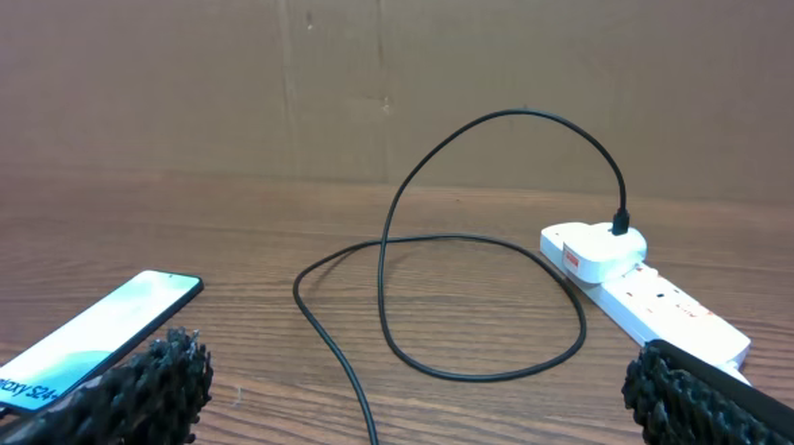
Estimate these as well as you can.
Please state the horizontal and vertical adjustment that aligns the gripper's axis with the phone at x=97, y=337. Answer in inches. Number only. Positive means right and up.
(-10.8, -7.1)
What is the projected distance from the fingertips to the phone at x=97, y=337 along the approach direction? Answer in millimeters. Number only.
204
